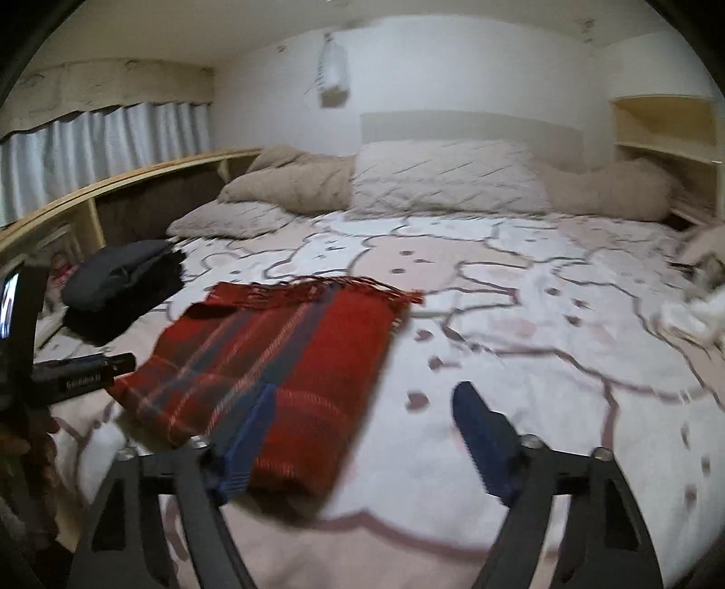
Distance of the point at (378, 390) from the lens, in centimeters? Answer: approx. 27.6 centimeters
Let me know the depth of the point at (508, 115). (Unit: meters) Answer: approx. 1.006 meters
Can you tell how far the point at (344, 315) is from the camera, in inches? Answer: approx. 12.3 inches
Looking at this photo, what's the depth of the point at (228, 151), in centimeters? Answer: approx. 106.7 centimeters
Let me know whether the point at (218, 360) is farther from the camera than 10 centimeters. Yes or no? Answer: yes
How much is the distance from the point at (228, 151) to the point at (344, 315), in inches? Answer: approx. 49.0 inches
